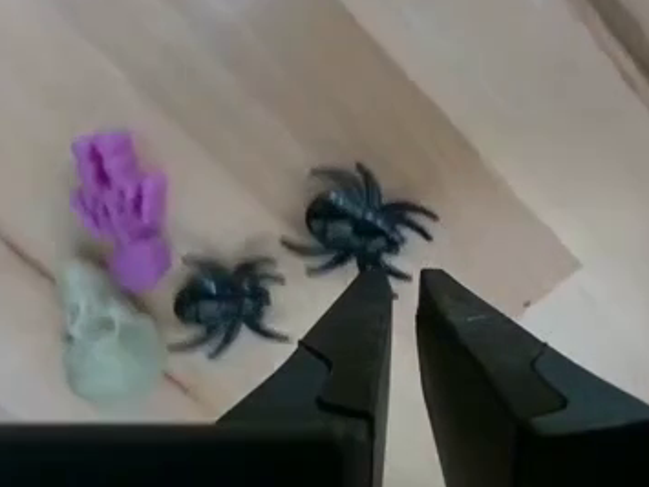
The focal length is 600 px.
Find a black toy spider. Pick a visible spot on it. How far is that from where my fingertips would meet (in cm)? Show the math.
Where the fingertips would meet: at (417, 303), depth ≈ 10.9 cm
Black toy spider: at (222, 297), depth ≈ 13.9 cm
Ahead = object depth - fingertip depth = 13.9 - 10.9 = 3.0 cm
Right of the fingertips ≈ -4.3 cm
Down from the fingertips ≈ 0.4 cm
Total distance = √(ahead² + right² + down²) = √(3.0² + (-4.3)² + 0.4²) = 5.3 cm
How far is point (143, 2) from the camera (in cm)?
12.0
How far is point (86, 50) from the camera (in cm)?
12.4
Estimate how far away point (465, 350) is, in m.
0.076
